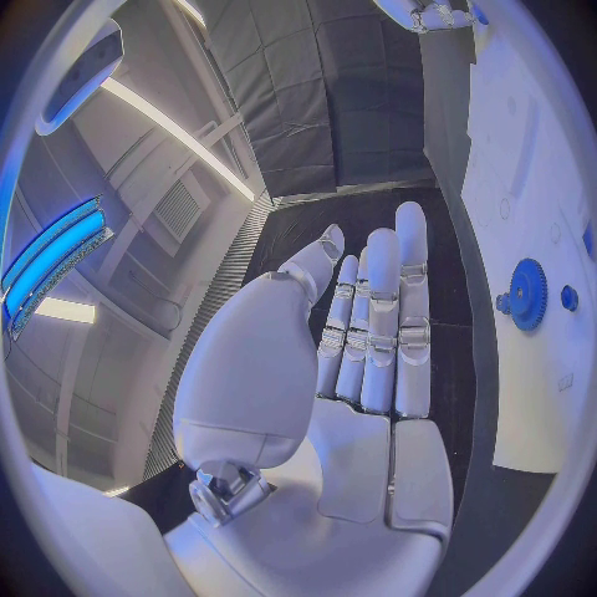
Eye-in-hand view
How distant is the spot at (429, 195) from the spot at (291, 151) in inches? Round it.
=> roughly 41 inches
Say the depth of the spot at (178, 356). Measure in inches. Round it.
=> roughly 47 inches
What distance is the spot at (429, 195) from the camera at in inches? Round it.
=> roughly 34 inches
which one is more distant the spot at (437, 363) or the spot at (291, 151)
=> the spot at (291, 151)
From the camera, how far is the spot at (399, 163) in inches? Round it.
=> roughly 35 inches
